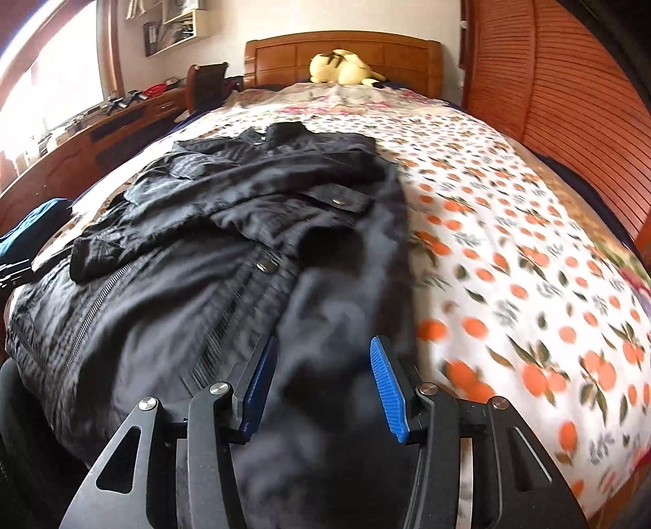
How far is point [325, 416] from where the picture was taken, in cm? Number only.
9.6

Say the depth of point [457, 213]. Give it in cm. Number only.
21.6

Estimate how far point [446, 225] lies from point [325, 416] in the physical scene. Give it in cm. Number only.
18.3

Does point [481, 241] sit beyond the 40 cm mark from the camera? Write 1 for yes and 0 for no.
0

